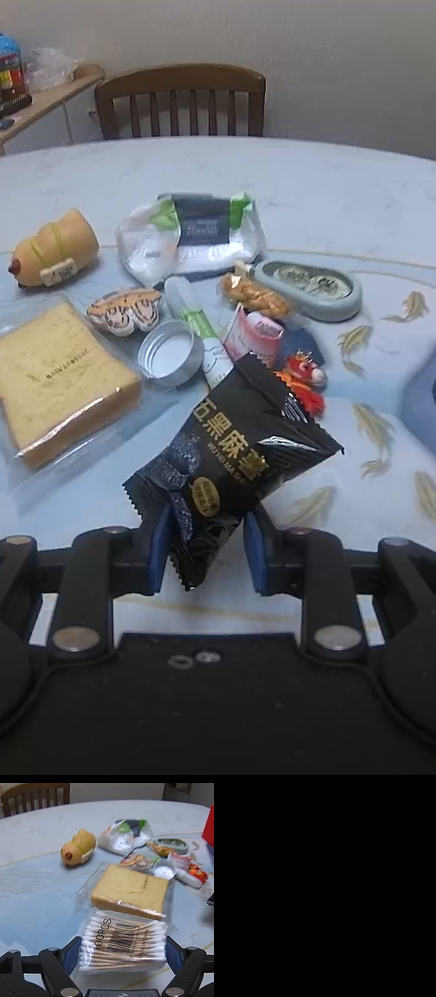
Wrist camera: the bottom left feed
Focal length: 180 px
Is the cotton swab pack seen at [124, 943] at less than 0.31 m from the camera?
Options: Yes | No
Yes
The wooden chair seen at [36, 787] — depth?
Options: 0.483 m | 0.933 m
0.933 m
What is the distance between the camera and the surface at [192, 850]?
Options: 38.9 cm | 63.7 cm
38.9 cm
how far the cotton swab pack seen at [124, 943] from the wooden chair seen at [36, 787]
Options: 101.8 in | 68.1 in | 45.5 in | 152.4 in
45.5 in
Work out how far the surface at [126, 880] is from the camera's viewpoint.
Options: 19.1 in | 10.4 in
10.4 in
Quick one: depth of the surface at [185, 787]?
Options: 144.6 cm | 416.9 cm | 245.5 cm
245.5 cm
